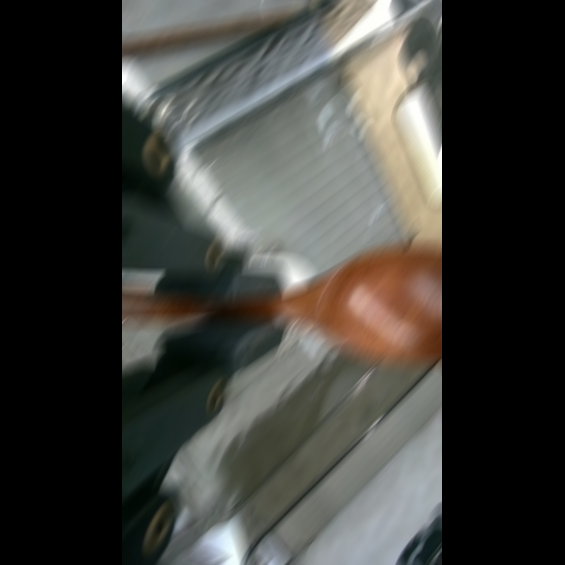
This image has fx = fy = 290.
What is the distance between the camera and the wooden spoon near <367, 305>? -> 83 mm
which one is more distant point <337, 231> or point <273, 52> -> point <337, 231>
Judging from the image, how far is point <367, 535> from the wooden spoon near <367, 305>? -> 286 mm
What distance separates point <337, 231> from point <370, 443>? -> 213 mm
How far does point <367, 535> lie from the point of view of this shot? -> 258 mm
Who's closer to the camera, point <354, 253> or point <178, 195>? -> point <178, 195>
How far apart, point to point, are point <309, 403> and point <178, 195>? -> 158 mm
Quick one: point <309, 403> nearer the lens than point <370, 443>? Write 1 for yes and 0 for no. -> 1
